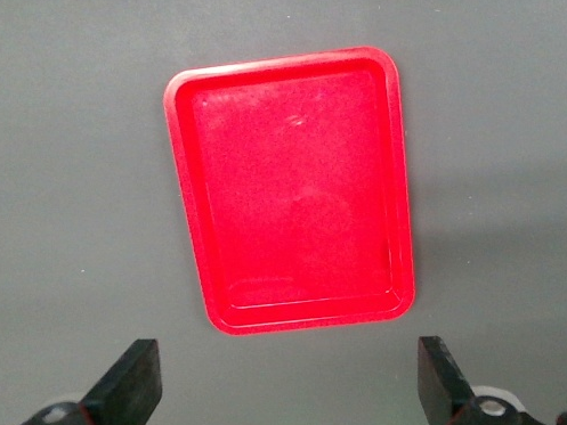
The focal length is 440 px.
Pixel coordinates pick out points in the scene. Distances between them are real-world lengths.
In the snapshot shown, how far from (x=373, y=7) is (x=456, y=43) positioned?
10.4 cm

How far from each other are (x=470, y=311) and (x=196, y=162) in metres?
0.402

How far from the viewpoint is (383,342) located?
0.595 meters

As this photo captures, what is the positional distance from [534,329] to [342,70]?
0.425 m

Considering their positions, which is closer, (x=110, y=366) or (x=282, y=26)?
(x=282, y=26)

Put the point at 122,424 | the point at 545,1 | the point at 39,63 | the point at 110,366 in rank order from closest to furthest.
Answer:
the point at 122,424, the point at 545,1, the point at 39,63, the point at 110,366

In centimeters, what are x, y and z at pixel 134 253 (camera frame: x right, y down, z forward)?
(-19.3, 5.3, 59.1)

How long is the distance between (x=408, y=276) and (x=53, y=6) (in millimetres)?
525

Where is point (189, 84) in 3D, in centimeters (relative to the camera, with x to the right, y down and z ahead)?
(-10.6, -14.5, 50.8)

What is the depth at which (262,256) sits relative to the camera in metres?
0.576

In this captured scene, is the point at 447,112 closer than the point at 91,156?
Yes

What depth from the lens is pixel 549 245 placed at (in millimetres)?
537

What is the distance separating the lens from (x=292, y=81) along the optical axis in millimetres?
510

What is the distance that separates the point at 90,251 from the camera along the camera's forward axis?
59.6 centimetres

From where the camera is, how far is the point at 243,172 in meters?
0.547

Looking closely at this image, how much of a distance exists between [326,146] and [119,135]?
25.2cm

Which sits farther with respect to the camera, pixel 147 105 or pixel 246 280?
pixel 246 280

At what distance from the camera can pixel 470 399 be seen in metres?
0.111

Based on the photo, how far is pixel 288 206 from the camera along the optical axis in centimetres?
55.4

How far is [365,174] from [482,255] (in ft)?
0.608

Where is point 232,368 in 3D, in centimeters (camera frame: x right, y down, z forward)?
(-7.0, 21.7, 62.6)

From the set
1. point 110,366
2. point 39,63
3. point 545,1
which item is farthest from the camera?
point 110,366

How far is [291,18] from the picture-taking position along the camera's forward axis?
49.3cm
